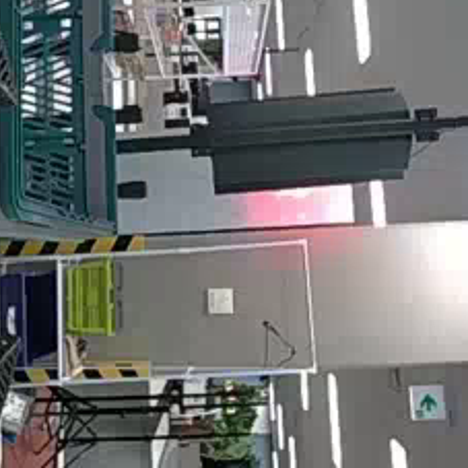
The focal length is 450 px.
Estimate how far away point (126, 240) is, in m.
2.32
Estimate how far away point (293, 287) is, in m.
2.21
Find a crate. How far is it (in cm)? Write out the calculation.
Location: (91, 297)
Endpoints: (91, 262), (91, 335)
Apparent size = 335 − 262 = 73 px
Physical size ≈ 31.5 cm
Distance from the camera = focal length × physical size ÷ apparent size = 450 × 31.5 ÷ 73 = 194.2 cm
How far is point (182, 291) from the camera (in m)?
2.24
